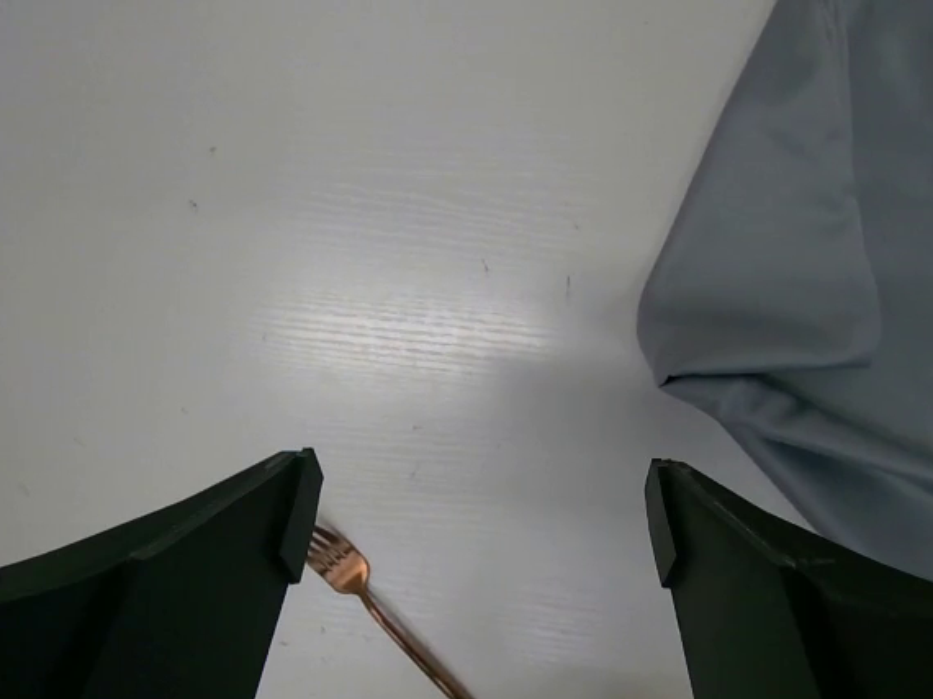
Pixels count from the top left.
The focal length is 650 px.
### how far left-right is the fork relative to the hand
Measure in mm. A rough figure will do. Reply in plain English.
The side offset from the fingertips to the fork works out to 87 mm to the left.

### The fork: still ahead of the fingertips after they advance 200 mm in the direction they face?
Nope.

### How far forward is the grey rectangular cloth placemat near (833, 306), measured from the fingertips along where the gripper points? Measure in mm. A rough figure will do. Reply in plain English.
Along the gripper's pointing direction, the grey rectangular cloth placemat lies ahead of the fingertips by 164 mm.

### Say whether the arm needs to shift left or right to align with the grey rectangular cloth placemat. Reply in plain English.
With the gripper as reference, the grey rectangular cloth placemat sits to the right.

